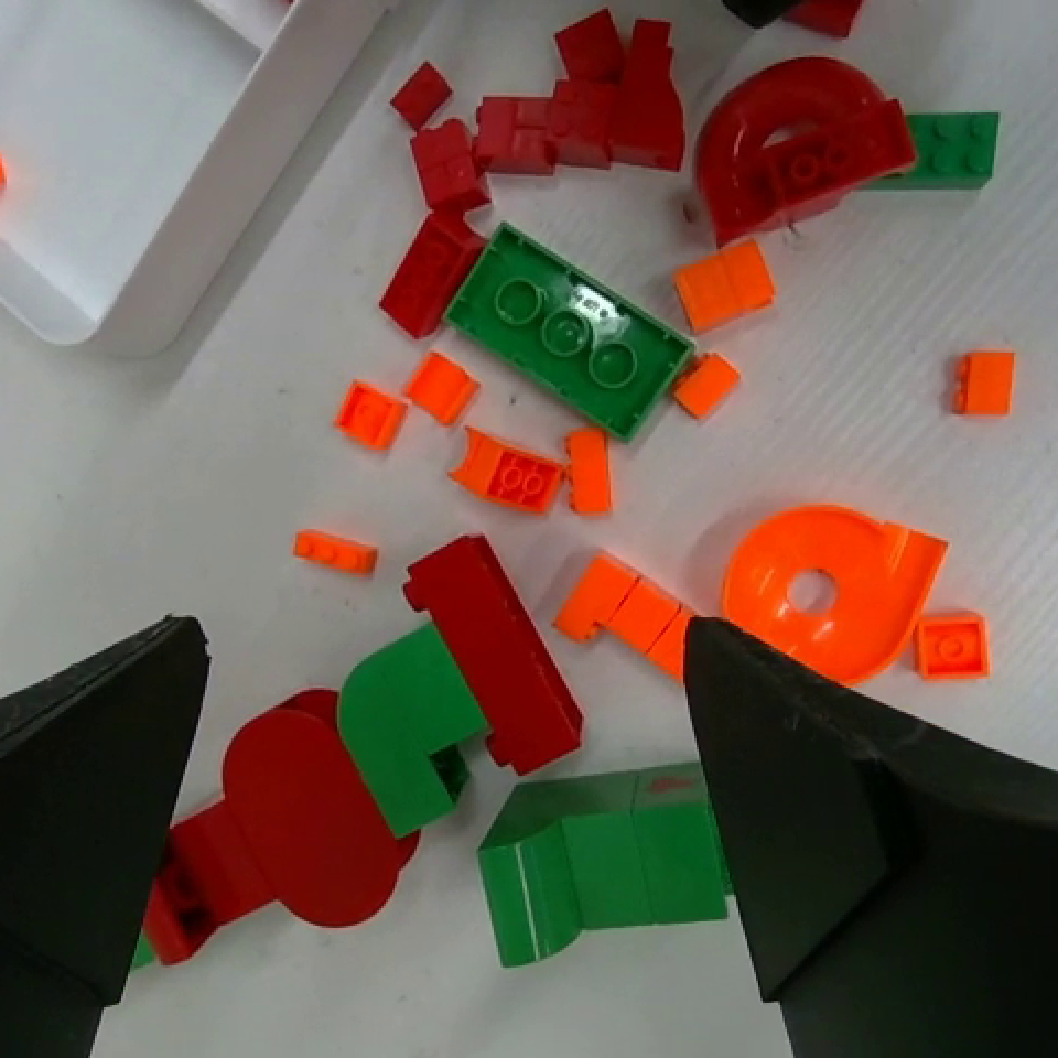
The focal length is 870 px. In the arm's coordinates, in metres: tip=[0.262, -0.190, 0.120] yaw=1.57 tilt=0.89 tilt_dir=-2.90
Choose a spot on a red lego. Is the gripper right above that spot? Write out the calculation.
Red lego: pixel (461, 585)
Going straight down, the gripper lands at: (555, 583)
Error right in the picture ~ -0.019 m
Error up in the picture ~ 0.002 m
Picture right, in the arm's axes = (cos(yaw), sin(yaw)) = (cos(1.57), sin(1.57)) = (0.001, 1.000)
Picture up, in the arm's axes = (-sin(yaw), cos(yaw)) = (-1.000, 0.001)
Move = error right * picture right + error up * picture up = -0.019 * (0.001, 1.000) + 0.002 * (-1.000, 0.001) = (-0.002, -0.019) m
Goal = tip + move = (0.262, -0.190) + (-0.002, -0.019) = (0.260, -0.209) m
Distance to move = sqrt((-0.002)**2 + (-0.019)**2) = 0.019 m
Lined up (within 0.02 m)? 0.019 < 0.02, so yes
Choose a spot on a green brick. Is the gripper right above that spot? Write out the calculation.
Green brick: pixel (541, 314)
Going straight down, the gripper lands at: (555, 583)
Error right in the picture ~ -0.002 m
Error up in the picture ~ 0.076 m
Picture right, in the arm's axes = (cos(yaw), sin(yaw)) = (cos(1.57), sin(1.57)) = (0.001, 1.000)
Picture up, in the arm's axes = (-sin(yaw), cos(yaw)) = (-1.000, 0.001)
Move = error right * picture right + error up * picture up = -0.002 * (0.001, 1.000) + 0.076 * (-1.000, 0.001) = (-0.076, -0.002) m
Goal = tip + move = (0.262, -0.190) + (-0.076, -0.002) = (0.186, -0.192) m
Distance to move = sqrt((-0.076)**2 + (-0.002)**2) = 0.076 m
Lined up (within 0.02 m)? 0.076 >= 0.02, so no
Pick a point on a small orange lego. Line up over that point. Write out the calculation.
Small orange lego: pixel (953, 640)
Going straight down, the gripper lands at: (555, 583)
Error right in the picture ~ 0.105 m
Error up in the picture ~ -0.013 m
Picture right, in the arm's axes = (cos(yaw), sin(yaw)) = (cos(1.57), sin(1.57)) = (0.001, 1.000)
Picture up, in the arm's axes = (-sin(yaw), cos(yaw)) = (-1.000, 0.001)
Move = error right * picture right + error up * picture up = 0.105 * (0.001, 1.000) + (-0.013) * (-1.000, 0.001) = (0.013, 0.105) m
Goal = tip + move = (0.262, -0.190) + (0.013, 0.105) = (0.275, -0.085) m
Distance to move = sqrt(0.013**2 + 0.105**2) = 0.106 m
Lined up already (within 0.02 m)? 0.106 >= 0.02, so no
